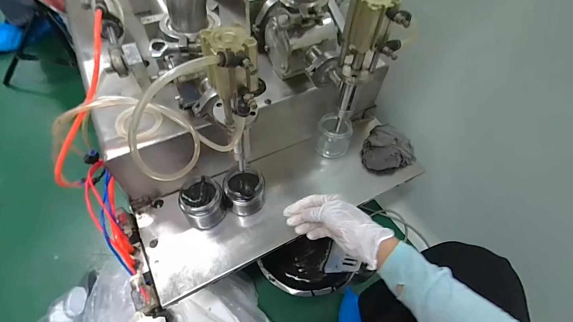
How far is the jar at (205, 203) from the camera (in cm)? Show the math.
Edges: (202, 175), (202, 230)
Actual size ≈ 8.9 cm
Apparent size = 230 - 175 = 55 px
Focal length ≈ 300 px
Distance = focal length · actual size / apparent size = 300 · 8.9 / 55 = 48.5 cm
